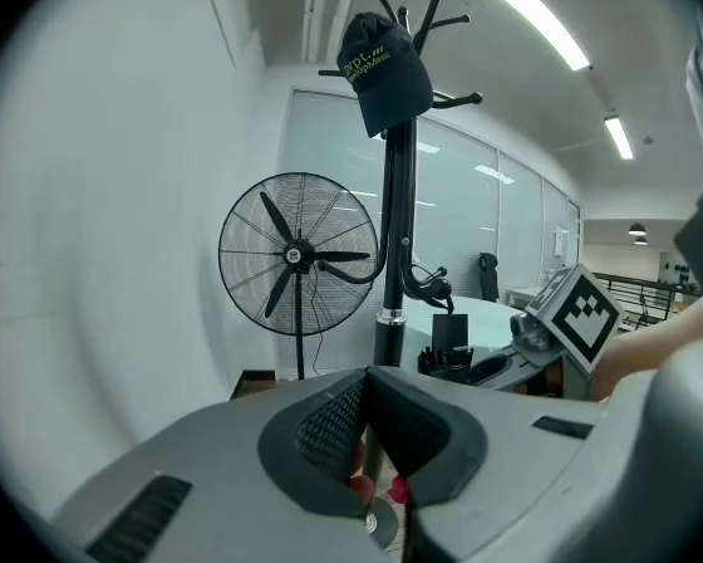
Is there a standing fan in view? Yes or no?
Yes
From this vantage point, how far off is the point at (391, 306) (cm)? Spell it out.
Thirty-one centimetres
